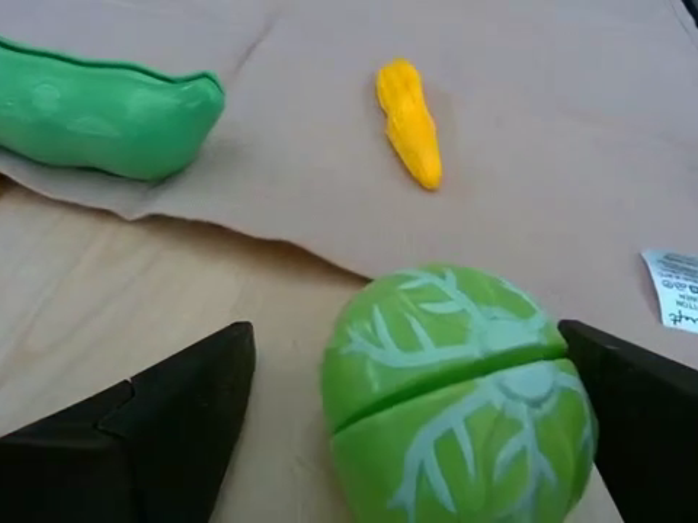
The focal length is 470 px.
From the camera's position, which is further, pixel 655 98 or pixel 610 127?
pixel 655 98

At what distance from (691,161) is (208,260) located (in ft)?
0.627

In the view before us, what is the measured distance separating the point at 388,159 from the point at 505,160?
0.044 meters

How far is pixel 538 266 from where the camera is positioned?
0.460 feet

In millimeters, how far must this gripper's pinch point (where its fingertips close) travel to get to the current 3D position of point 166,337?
53

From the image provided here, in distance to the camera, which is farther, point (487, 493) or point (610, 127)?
point (610, 127)

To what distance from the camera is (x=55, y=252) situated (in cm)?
11.9

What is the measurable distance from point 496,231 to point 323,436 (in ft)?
0.272

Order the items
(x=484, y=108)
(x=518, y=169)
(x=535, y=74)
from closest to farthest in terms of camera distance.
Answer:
(x=518, y=169) < (x=484, y=108) < (x=535, y=74)

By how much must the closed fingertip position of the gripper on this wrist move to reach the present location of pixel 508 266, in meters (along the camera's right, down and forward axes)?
(0.036, -0.019, 0.029)

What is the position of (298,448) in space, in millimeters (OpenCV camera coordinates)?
(-11, 40, 99)

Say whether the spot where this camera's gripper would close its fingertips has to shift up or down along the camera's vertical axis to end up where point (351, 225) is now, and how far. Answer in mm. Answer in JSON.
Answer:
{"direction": "up", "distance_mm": 31}

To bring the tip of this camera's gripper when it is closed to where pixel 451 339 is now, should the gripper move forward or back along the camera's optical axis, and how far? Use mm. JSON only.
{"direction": "back", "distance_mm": 35}

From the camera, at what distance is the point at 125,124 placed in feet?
0.390

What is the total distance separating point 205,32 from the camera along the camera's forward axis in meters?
0.190

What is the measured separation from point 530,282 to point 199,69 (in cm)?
13.8

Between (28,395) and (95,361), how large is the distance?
14 mm

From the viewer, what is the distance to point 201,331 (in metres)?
0.112

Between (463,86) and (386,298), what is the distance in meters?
0.143

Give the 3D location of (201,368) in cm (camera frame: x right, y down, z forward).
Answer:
(-2.5, 1.8, 8.1)

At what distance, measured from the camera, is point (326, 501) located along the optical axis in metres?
0.094

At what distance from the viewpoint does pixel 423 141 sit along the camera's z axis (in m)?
0.156

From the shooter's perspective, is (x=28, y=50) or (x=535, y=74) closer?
(x=28, y=50)

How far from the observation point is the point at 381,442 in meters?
0.072

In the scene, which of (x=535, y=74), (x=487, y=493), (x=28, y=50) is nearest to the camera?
(x=487, y=493)

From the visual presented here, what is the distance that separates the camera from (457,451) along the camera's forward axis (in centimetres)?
6.6

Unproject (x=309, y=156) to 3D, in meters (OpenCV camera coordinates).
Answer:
(-0.013, -0.034, 0.154)
